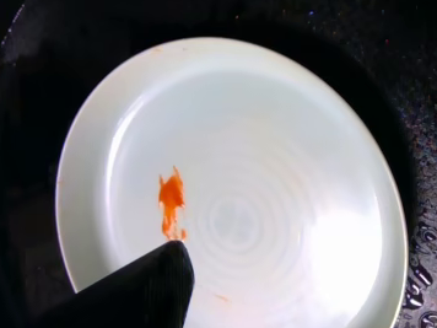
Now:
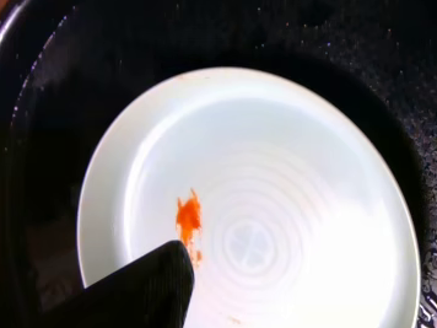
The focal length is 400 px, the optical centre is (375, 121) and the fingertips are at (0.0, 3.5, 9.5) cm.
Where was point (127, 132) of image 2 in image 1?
[103, 107]
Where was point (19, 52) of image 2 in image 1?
out of view
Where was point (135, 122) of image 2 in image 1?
[112, 96]
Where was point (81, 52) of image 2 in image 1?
[52, 25]
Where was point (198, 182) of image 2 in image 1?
[180, 160]
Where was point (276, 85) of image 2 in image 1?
[260, 57]
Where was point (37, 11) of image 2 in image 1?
out of view
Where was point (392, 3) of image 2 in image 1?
out of view
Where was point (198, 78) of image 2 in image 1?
[176, 49]
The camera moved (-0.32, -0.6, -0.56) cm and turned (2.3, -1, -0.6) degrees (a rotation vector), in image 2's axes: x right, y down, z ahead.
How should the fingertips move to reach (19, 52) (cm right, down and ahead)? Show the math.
Same point in image 1: out of view, so can't triangulate
Depth ≈ 22.6 cm
Right of the camera ≈ -20.4 cm
Down from the camera ≈ -4.0 cm
From the fingertips = (right, down, depth) - fingertips = (-20.4, -4.0, 22.6) - (0.0, 3.5, 9.5) = (-20.4, -7.5, 13.1) cm
Would the fingertips close on that exact spot? no
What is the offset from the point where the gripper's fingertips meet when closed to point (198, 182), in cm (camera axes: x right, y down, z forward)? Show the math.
Same point in image 1: (180, 160)
Lens distortion: small, but there's too little parallax to triangulate reliably
Depth ≈ 21.5 cm
Right of the camera = (x - centre x) × depth / focal length = (198 - 375) × 21.5 / 400 = -9.5 cm
Down from the camera = (y - centre y) × depth / focal length = (182 - 121) × 21.5 / 400 = 3.3 cm
From the fingertips = (right, down, depth) - fingertips = (-9.5, 3.3, 21.5) - (0.0, 3.5, 9.5) = (-9.5, -0.2, 12.0) cm
Would the fingertips close on that exact spot? no
